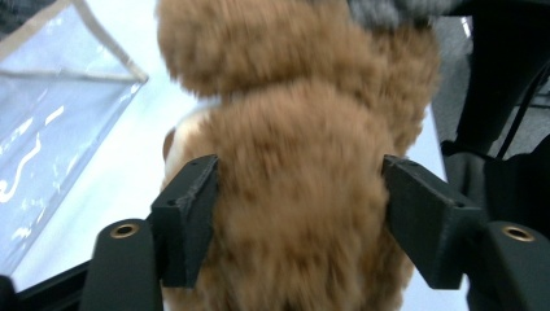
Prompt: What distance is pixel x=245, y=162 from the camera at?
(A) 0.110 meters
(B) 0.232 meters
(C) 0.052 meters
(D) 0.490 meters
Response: A

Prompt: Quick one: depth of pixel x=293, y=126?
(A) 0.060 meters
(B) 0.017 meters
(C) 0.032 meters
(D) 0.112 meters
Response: D

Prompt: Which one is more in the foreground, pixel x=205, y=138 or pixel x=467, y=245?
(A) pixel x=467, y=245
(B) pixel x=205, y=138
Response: A

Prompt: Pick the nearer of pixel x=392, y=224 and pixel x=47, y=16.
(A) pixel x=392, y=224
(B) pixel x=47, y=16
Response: A

